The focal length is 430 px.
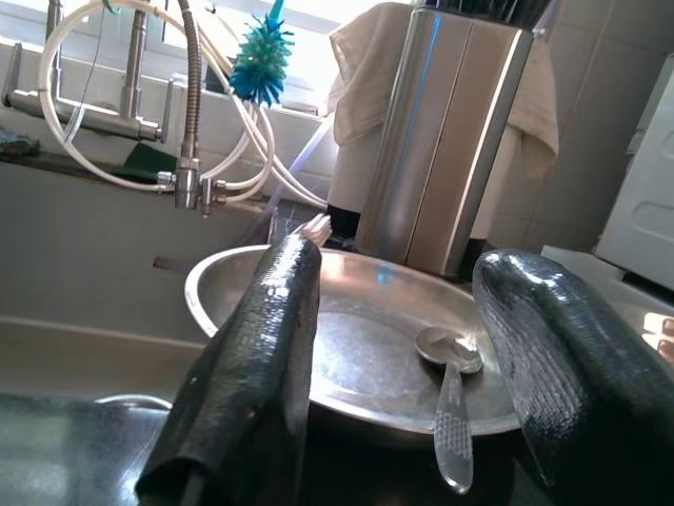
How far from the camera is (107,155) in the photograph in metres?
0.57

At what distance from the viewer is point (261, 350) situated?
58 mm

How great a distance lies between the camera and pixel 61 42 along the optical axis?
505 millimetres

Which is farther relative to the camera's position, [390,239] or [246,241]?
[246,241]

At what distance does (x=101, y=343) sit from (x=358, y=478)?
54.1 cm

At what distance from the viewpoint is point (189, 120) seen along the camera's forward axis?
1.400ft

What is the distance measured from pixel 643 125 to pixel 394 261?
0.38m

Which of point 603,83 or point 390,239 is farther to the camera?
point 603,83

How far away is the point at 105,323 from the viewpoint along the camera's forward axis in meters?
0.59

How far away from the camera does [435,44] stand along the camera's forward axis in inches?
14.45

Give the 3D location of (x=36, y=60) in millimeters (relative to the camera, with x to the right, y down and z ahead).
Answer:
(-385, -236, 543)

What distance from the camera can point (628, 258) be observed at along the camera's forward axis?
486 millimetres

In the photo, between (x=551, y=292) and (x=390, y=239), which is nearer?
(x=551, y=292)

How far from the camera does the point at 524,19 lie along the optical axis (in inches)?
14.59

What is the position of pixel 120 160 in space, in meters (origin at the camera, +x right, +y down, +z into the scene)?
(-0.297, -0.115, 0.581)

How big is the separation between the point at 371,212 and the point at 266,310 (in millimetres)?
351

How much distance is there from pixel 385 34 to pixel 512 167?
221 millimetres

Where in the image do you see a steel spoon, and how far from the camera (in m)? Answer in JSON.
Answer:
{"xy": [451, 406], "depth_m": 0.173}
